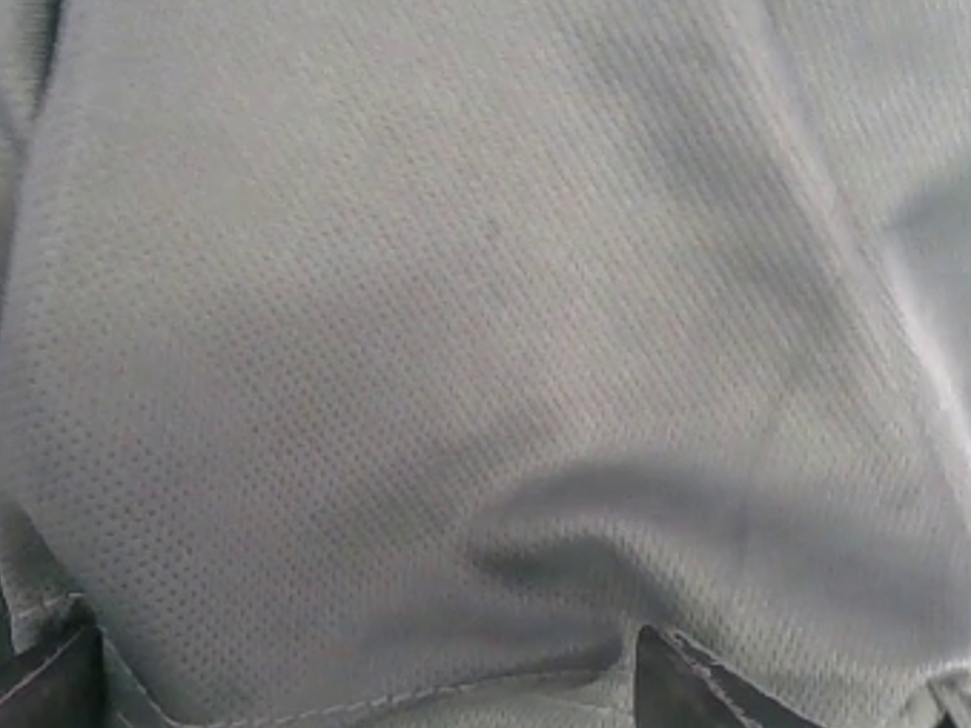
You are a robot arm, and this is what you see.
### how far forward along the tool axis is the grey cloth at <385, 239> relative to the finger tips
Give it in millimetres. Reply in plain English.
The approach-axis offset between the TCP and the grey cloth at <385, 239> is 33 mm.

### sideways offset the grey cloth at <385, 239> vs gripper
Give it in millimetres. Reply in plain English.
Centering the tool tip on the grey cloth at <385, 239> calls for a sideways translation of 3 mm to the right.

